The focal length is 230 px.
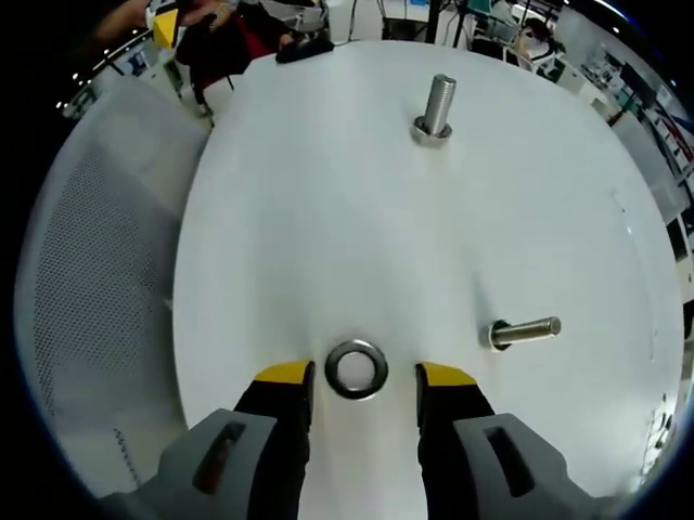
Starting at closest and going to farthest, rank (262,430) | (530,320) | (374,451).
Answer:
(262,430) < (374,451) < (530,320)

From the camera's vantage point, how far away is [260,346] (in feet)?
0.410

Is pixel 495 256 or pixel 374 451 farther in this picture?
pixel 495 256

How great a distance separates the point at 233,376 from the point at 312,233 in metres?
0.107

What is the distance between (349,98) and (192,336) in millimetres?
272

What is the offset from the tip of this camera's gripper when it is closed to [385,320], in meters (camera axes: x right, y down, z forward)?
(0.014, -0.030, 0.003)

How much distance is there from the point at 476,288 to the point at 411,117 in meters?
0.175

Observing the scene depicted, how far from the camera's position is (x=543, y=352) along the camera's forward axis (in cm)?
11.5

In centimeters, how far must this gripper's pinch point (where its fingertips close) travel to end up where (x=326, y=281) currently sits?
5.7

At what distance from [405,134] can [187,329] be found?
0.239 metres

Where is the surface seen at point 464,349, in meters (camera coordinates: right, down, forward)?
(0.066, 0.051, 0.121)

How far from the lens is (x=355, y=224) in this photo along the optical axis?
15.0cm

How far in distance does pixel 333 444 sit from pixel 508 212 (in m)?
0.206

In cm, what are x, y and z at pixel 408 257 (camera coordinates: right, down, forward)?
(3.4, -0.5, 14.2)

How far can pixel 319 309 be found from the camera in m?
0.132

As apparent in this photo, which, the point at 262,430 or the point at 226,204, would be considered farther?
the point at 226,204

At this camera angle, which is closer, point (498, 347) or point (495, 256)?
point (498, 347)

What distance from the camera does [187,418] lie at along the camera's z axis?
0.104 metres

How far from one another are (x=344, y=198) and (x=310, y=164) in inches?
1.83

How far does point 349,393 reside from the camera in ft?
0.376

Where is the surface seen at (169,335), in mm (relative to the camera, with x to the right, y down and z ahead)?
(-147, 56, 133)

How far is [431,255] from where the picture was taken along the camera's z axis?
142mm

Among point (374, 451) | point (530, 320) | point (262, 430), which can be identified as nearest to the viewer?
point (262, 430)

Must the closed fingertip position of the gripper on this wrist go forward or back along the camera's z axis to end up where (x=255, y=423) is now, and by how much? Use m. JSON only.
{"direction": "back", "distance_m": 0.067}

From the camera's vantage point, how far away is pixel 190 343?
124 mm

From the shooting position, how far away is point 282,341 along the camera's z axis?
126 mm

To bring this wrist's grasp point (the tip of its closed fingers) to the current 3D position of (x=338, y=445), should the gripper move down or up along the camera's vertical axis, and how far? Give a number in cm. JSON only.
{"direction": "down", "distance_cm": 4.3}
